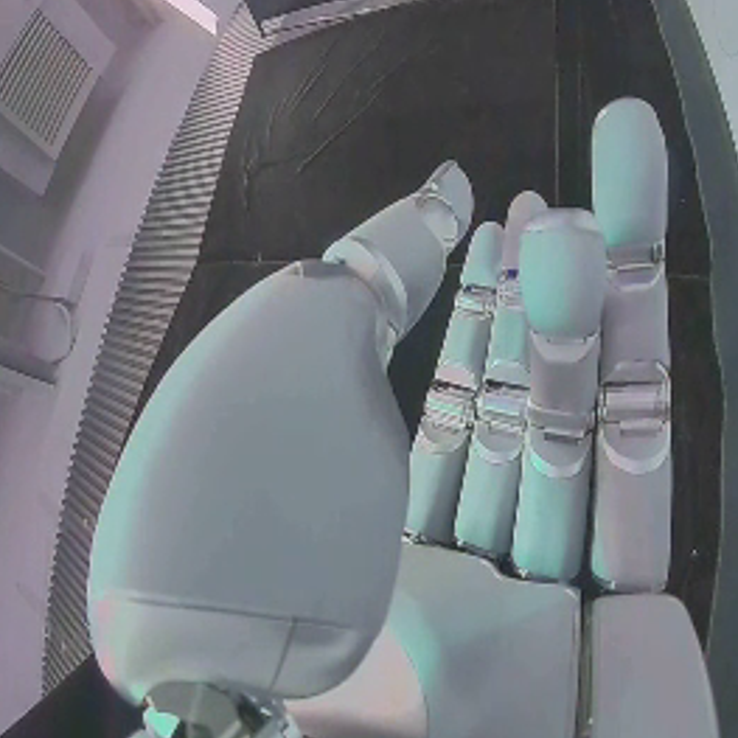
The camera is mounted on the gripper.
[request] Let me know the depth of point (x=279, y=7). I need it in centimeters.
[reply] approx. 114.3 cm
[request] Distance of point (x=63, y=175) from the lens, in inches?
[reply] approx. 61.1 in
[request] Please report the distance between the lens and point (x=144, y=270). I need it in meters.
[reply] approx. 1.258 m
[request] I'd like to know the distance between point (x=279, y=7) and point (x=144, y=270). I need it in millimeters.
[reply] approx. 944 mm
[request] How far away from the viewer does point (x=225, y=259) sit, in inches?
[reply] approx. 42.4 in
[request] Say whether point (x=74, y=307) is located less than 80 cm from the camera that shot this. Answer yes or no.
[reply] no
